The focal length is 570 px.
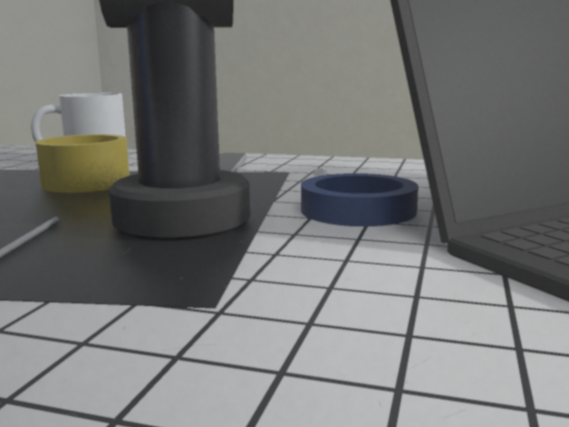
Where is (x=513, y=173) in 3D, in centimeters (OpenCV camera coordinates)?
(16.6, -2.9, 41.8)

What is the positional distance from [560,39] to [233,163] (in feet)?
1.226

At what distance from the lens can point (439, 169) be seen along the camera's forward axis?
0.389 meters

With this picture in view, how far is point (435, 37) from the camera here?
40.5 cm

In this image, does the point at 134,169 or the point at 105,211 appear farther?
the point at 134,169

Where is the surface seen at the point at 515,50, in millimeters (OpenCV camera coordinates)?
(176, -125, 439)

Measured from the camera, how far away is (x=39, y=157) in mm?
592

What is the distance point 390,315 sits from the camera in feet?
0.969

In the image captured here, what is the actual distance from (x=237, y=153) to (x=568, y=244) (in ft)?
1.580

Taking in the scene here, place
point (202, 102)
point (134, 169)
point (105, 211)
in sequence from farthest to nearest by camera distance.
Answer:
point (134, 169) > point (105, 211) > point (202, 102)

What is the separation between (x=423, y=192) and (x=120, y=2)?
0.330m

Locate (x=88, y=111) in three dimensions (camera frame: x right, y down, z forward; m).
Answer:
(-0.238, -0.123, 0.697)

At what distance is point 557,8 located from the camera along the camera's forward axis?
47.0cm

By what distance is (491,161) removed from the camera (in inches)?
16.15

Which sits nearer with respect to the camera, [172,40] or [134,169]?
[172,40]

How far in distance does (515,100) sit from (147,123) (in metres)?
0.275

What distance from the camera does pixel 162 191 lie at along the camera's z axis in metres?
0.422

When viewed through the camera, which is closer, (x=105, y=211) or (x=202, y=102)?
(x=202, y=102)

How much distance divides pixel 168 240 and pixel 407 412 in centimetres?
25.2

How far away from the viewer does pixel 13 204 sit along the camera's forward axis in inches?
21.17

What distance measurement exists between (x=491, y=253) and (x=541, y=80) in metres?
0.175

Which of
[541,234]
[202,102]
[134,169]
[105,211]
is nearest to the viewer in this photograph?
[541,234]

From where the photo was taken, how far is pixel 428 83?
39.6 centimetres
